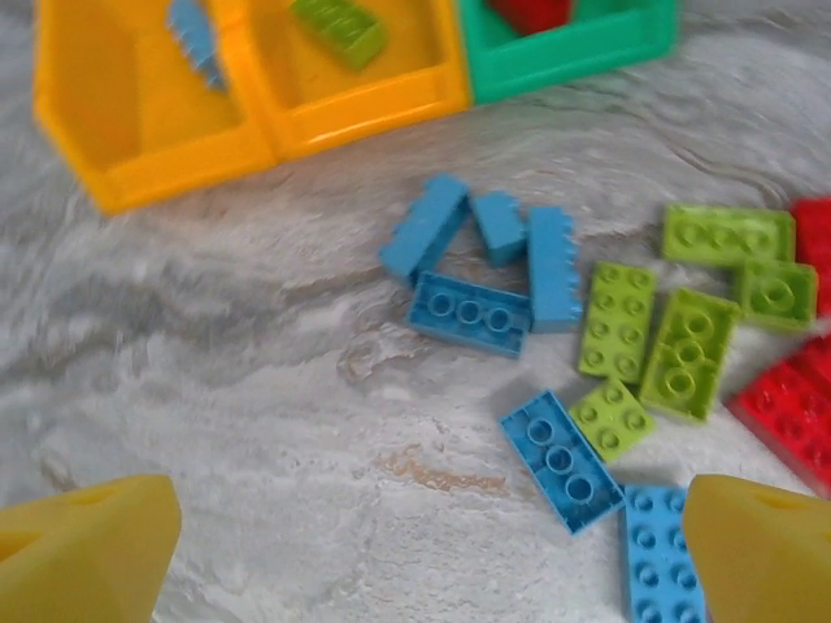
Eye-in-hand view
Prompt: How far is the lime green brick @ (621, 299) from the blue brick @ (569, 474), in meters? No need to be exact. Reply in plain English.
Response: The estimated distance from the blue brick @ (569, 474) to the lime green brick @ (621, 299) is 0.10 meters.

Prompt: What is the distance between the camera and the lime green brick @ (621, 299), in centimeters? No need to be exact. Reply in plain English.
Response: Along the camera's viewing axis, the lime green brick @ (621, 299) is 28 centimeters out.

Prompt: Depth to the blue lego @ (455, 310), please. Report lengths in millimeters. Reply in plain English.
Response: The estimated depth of the blue lego @ (455, 310) from the camera is 281 millimeters.

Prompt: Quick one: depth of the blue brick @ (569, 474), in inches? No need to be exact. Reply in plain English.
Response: The blue brick @ (569, 474) is at a depth of 10 inches.

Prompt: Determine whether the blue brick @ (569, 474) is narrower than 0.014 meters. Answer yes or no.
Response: no

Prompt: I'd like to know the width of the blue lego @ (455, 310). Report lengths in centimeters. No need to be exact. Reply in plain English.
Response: For the blue lego @ (455, 310), the width is 3 centimeters.

